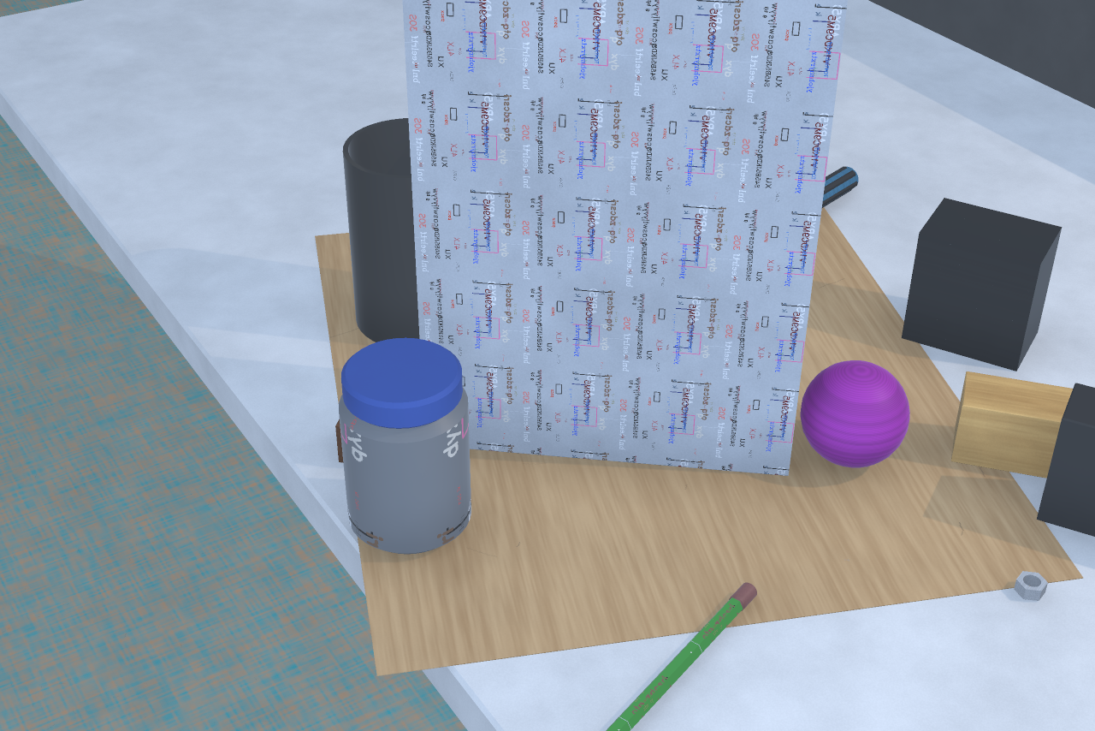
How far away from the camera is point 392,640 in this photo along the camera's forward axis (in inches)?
27.90

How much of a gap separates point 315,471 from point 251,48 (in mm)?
565

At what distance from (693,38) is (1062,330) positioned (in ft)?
1.222

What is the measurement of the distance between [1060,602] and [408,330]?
0.390 meters

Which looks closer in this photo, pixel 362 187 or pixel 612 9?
pixel 612 9

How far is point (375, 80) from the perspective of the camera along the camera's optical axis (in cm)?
121.1

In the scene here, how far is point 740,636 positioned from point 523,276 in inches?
8.02

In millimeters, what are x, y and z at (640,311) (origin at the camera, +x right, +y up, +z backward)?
(46, 27, -761)

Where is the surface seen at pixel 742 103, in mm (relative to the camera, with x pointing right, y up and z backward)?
(88, 119, -690)

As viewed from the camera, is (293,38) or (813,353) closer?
(813,353)

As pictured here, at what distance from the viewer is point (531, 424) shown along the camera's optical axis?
810 millimetres

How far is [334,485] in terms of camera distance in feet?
2.627

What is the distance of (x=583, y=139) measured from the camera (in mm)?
711

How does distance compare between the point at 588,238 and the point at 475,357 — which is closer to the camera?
the point at 588,238

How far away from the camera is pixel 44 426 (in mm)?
2067

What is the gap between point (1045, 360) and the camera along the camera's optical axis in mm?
899

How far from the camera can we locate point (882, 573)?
0.748 m
